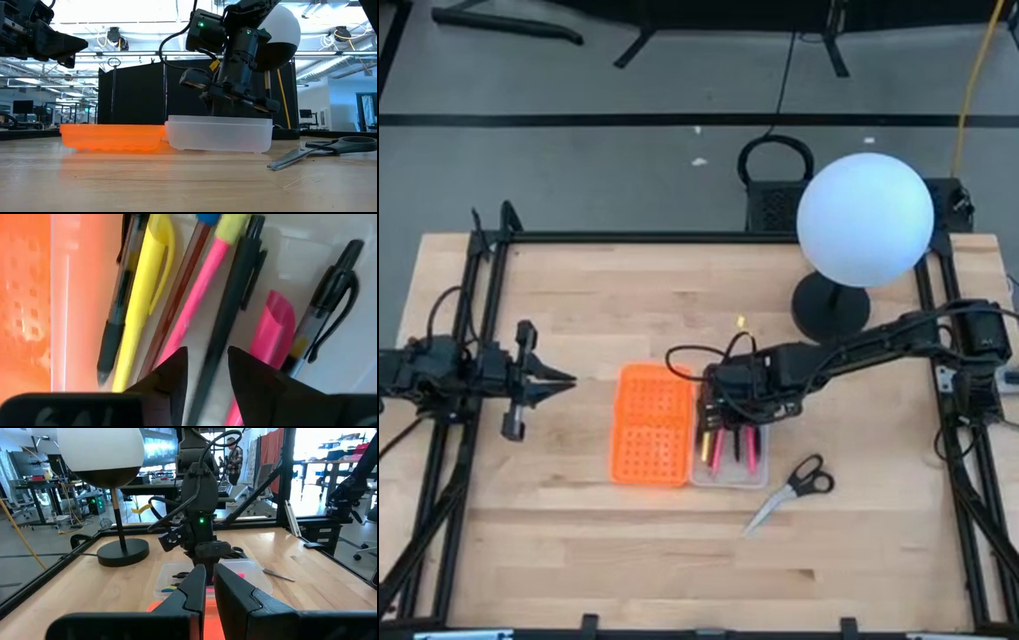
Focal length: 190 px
In the wrist camera view, aligning the jaws with the pens at (x=194, y=302) takes a move of 1 cm left and 3 cm up.
The depth of the pens at (x=194, y=302) is 10 cm.
